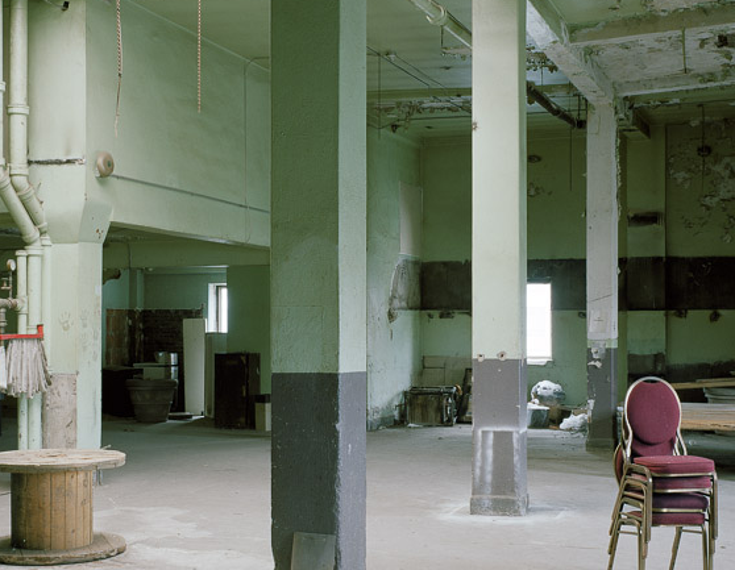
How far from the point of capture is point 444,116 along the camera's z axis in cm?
1619

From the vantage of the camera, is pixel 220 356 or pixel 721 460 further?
pixel 220 356

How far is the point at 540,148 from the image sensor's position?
58.9 ft

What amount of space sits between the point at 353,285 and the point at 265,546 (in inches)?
101

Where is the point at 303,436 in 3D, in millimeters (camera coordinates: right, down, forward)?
(-318, 749, 5304)

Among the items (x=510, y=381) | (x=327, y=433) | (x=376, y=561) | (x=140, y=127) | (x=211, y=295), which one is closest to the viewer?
(x=327, y=433)

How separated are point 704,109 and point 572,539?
10.3 m

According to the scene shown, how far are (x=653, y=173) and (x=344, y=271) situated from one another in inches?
510

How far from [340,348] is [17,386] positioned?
551 cm

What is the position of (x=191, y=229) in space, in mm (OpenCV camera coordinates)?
(-1935, -610, 11694)

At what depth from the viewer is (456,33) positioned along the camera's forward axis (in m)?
10.3

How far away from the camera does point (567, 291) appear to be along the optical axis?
1788cm

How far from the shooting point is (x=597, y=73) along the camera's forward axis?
41.5 feet

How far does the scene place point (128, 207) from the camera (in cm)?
1049

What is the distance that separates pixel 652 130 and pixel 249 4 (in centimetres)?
866

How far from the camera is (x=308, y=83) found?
17.4 ft

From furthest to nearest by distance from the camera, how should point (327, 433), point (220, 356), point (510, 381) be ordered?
point (220, 356) → point (510, 381) → point (327, 433)

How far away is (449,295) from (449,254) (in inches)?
27.7

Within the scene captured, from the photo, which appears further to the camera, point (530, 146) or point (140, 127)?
point (530, 146)

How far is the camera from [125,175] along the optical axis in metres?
10.5

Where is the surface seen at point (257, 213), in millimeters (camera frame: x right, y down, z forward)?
(-1371, -887, 13254)

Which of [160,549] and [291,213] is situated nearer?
[291,213]

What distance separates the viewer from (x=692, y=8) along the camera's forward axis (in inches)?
414
